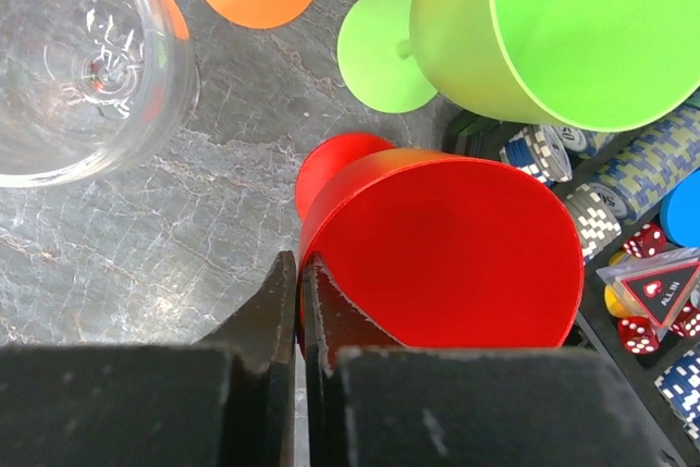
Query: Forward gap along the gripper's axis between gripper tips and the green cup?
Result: around 0.095 m
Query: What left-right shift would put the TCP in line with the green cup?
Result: 0.110 m to the right
